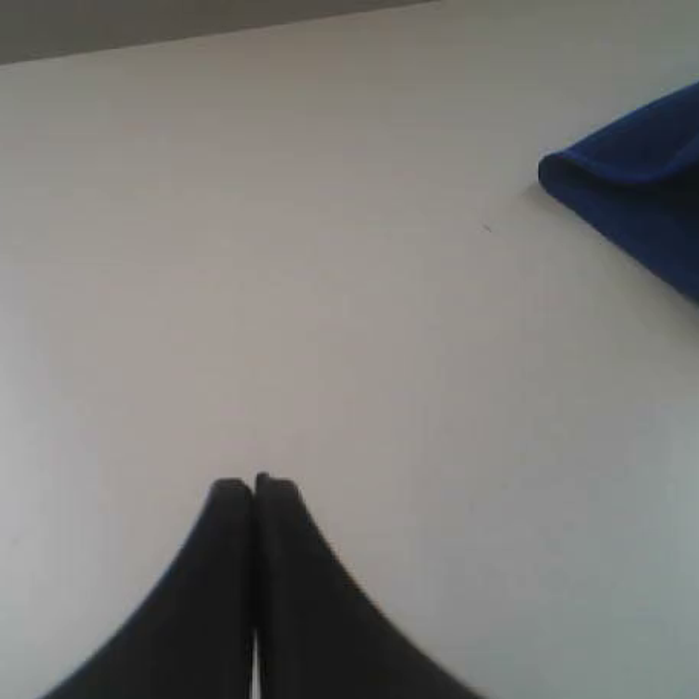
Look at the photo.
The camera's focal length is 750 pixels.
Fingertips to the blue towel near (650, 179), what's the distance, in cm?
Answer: 34.6
